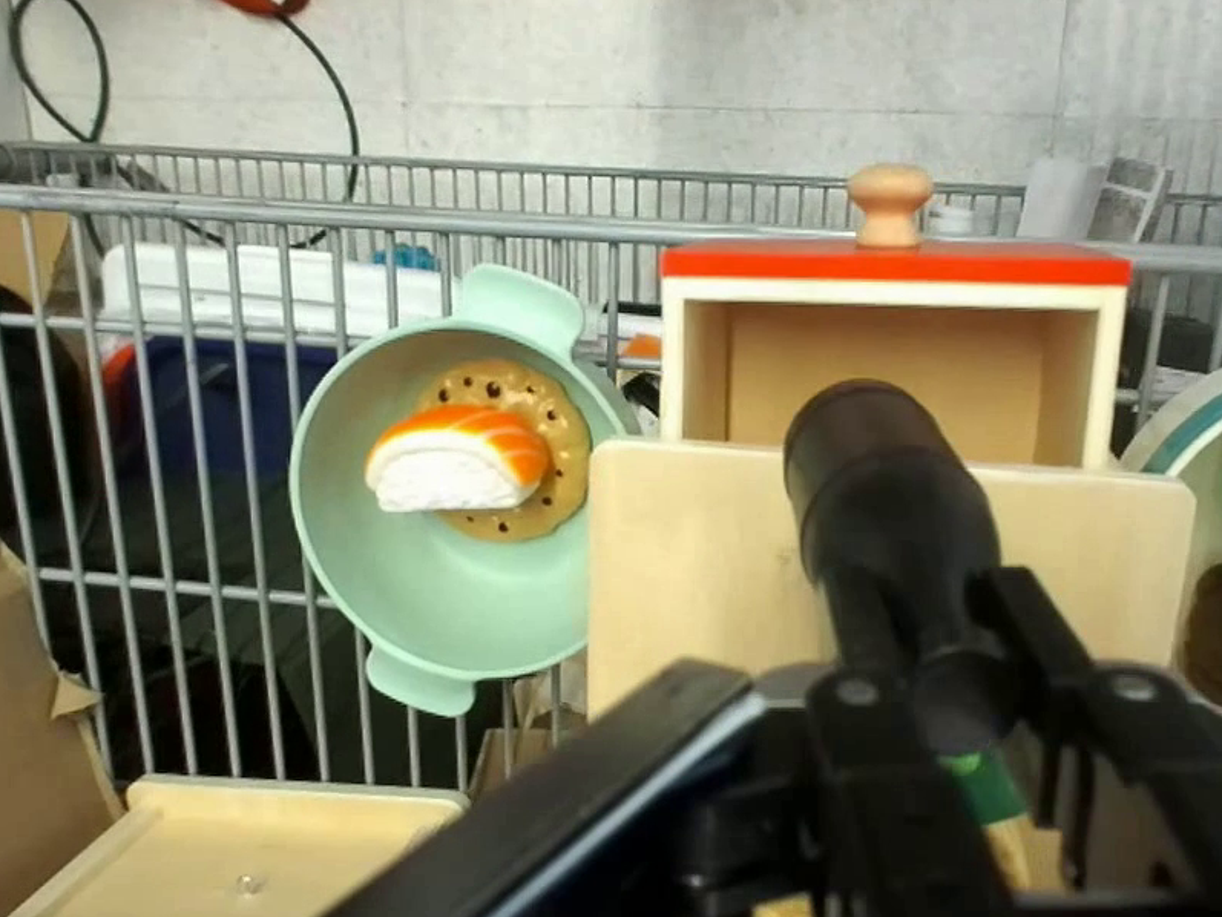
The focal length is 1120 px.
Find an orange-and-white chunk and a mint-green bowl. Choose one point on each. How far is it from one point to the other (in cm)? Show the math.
Orange-and-white chunk: pixel (460, 459), depth ≈ 35.7 cm
Mint-green bowl: pixel (468, 609), depth ≈ 39.8 cm
Gap across the image ≈ 5.1 cm
Depth gap = 39.8 - 35.7 = 4.1 cm
Total distance = √(gap across the image² + depth gap²) = √(5.1² + 4.1²) = 6.5 cm
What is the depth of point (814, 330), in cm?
36.4
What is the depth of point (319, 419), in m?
0.362
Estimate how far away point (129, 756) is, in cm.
51.7
